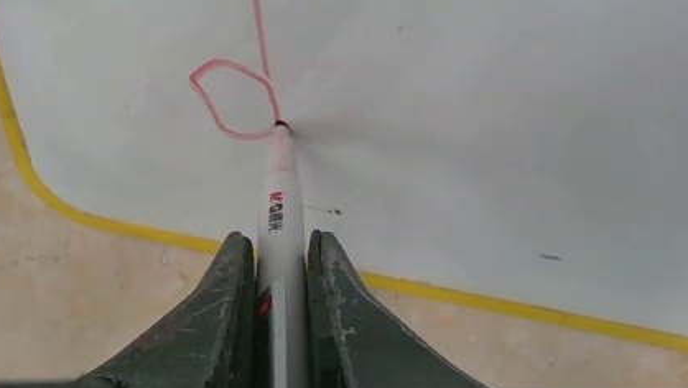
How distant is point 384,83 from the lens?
18.8 cm

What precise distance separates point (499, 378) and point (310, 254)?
0.455ft

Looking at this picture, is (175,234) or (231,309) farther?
(175,234)

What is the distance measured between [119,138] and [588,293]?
0.500 ft

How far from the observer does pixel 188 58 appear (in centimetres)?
19.5

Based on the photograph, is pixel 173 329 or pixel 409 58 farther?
pixel 409 58

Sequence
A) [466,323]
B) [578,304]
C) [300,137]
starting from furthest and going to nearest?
[466,323] → [578,304] → [300,137]

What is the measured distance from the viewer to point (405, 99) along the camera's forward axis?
190 millimetres

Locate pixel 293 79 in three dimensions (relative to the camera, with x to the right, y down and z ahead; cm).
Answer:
(-1.4, -3.1, 19.3)

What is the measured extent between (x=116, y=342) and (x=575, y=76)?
0.186 meters

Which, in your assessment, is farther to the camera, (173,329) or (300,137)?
(300,137)

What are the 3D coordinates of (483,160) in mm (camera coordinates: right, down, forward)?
(38, -10, 198)

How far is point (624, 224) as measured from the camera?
0.202 m

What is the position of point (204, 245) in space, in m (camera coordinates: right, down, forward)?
(-0.048, 0.018, 0.246)

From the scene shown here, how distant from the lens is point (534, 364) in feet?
0.822

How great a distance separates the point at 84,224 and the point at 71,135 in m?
0.041

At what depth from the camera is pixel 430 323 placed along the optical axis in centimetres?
25.5

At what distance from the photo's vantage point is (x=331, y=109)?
0.646ft

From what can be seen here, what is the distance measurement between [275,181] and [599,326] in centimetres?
12.3

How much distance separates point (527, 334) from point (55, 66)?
0.179 metres

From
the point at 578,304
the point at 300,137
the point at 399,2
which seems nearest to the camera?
the point at 399,2

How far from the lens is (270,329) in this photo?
0.372 ft

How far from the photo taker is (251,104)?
0.661 feet
